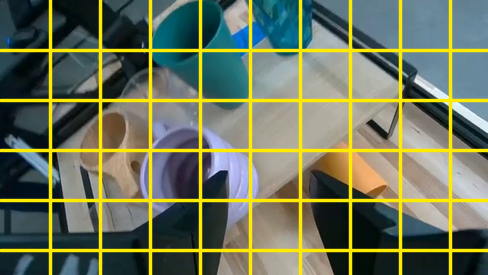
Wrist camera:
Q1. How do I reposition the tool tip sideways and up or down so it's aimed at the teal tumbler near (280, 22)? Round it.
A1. Right: 0.03 metres, then up: 0.08 metres

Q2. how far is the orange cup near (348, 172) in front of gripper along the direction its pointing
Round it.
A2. 0.20 metres

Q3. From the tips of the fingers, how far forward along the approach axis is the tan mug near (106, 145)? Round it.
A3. 0.24 metres

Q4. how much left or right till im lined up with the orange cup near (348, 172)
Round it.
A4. Right: 0.13 metres

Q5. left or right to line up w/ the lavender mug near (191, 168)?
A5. Left

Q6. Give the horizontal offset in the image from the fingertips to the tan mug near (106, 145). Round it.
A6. Left: 0.22 metres

